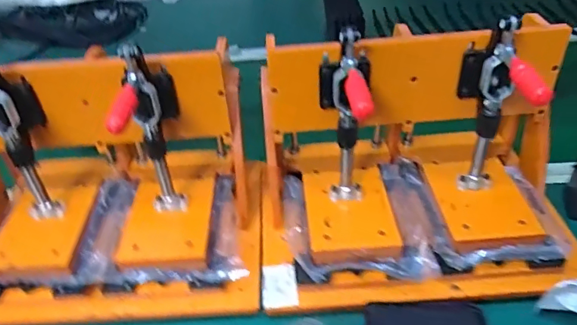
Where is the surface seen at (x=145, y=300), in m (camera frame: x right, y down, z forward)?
(-0.165, 0.159, 0.547)

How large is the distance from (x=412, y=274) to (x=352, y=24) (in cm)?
63.5

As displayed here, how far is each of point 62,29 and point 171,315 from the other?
41.15 inches

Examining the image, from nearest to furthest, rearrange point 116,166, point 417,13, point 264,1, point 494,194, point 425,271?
1. point 425,271
2. point 494,194
3. point 116,166
4. point 417,13
5. point 264,1

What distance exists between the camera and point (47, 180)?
2.043 feet

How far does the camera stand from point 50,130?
57.7cm

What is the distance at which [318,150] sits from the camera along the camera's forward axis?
0.677 meters

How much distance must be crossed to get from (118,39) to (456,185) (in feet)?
3.087

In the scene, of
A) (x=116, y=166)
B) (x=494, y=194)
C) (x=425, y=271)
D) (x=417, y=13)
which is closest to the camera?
(x=425, y=271)

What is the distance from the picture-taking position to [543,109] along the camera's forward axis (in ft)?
1.894

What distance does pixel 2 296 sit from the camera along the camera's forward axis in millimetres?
553

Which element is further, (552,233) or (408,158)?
(408,158)

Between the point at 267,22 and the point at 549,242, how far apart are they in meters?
1.743

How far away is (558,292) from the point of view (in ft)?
1.693

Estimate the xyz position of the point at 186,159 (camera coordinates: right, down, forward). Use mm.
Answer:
(-136, -5, 626)

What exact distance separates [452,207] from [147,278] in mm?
373

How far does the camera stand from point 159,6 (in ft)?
4.373

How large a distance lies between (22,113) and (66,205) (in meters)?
0.146

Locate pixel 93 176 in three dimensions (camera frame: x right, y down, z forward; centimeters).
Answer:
(-27.0, 1.9, 64.7)

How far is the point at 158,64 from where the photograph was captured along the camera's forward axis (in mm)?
511

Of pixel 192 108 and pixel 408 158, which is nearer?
pixel 192 108

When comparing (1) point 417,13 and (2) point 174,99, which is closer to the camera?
(2) point 174,99

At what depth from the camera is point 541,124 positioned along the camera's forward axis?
1.971 feet
